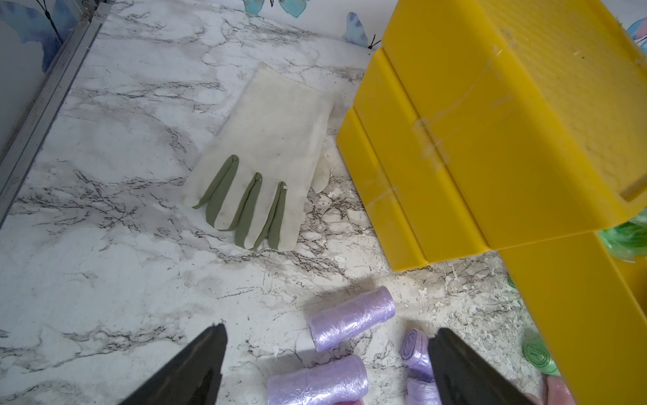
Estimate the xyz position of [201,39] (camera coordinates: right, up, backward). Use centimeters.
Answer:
(-19.2, 23.9, -36.5)

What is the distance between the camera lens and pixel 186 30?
1.196 feet

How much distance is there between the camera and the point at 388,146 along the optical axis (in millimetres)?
247

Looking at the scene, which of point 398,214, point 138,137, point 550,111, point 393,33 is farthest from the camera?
point 138,137

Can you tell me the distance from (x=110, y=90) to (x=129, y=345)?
292 millimetres

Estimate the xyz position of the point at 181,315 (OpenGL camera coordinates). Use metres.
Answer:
(-0.150, -0.111, -0.240)

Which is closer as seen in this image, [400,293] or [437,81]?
[437,81]

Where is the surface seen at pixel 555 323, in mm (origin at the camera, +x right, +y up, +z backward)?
(158, -77, -151)

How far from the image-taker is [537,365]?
29.1 centimetres

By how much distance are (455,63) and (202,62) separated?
0.351 m

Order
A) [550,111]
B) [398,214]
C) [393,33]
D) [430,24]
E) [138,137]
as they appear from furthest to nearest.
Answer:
[138,137] > [398,214] > [393,33] > [430,24] > [550,111]

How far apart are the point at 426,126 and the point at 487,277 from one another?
0.279 m

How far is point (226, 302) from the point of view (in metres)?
0.253

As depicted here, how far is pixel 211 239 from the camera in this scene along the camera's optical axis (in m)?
0.271

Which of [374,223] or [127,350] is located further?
[374,223]

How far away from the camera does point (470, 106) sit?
15.9 cm

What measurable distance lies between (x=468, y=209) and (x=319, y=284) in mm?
182

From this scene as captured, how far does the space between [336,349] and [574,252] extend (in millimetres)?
230

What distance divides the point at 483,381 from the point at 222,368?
0.834 ft

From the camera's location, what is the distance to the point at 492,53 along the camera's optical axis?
0.141 metres

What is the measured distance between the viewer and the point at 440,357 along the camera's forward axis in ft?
0.265

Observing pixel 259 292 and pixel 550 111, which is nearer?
pixel 550 111

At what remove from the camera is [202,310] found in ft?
0.806
